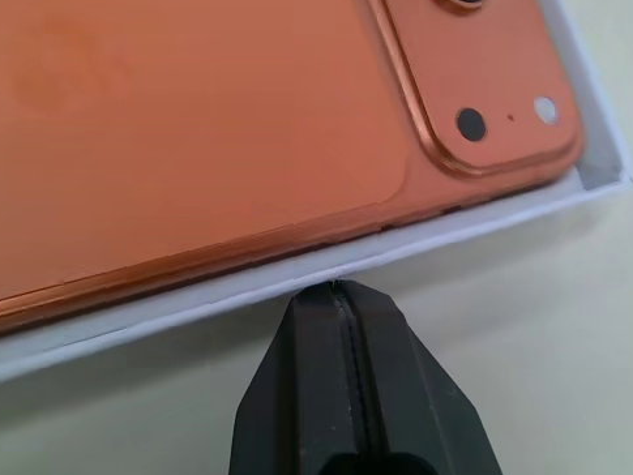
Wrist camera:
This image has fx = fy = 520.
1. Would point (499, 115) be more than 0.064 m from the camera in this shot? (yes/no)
Yes.
